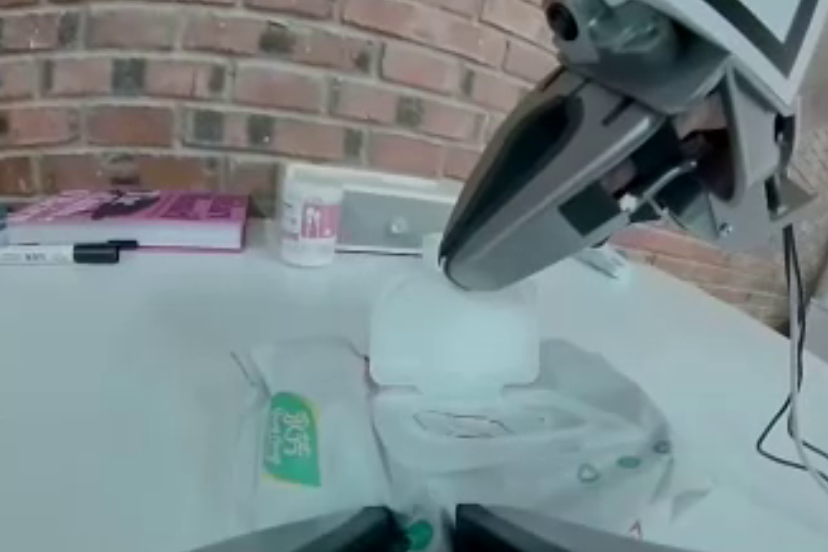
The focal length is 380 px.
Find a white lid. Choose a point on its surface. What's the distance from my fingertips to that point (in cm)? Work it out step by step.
Where the fingertips would meet: at (446, 502), depth ≈ 11.0 cm
White lid: at (459, 348), depth ≈ 17.0 cm
Ahead = object depth − fingertip depth = 17.0 − 11.0 = 6.0 cm
Right of the fingertips ≈ 1.0 cm
Down from the fingertips ≈ -4.4 cm
Distance = √(ahead² + right² + down²) = √(6.0² + 1.0² + (-4.4)²) = 7.5 cm
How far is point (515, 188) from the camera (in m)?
0.147
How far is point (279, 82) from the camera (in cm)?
40.8
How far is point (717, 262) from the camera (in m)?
0.982
